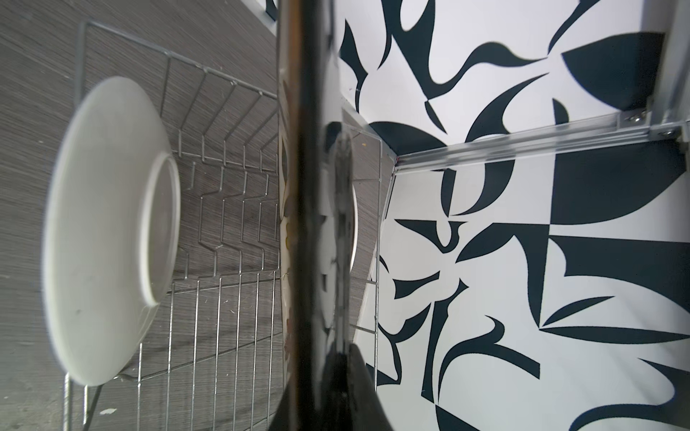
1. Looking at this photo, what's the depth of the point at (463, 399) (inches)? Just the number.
15.9
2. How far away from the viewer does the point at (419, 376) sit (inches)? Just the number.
18.1
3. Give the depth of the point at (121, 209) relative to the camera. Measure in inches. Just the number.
5.2
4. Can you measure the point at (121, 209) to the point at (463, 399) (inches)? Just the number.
20.5
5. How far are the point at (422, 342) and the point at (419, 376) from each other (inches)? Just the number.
2.2
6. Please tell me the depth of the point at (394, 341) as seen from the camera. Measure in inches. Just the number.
20.4
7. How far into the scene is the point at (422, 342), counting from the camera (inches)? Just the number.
18.8
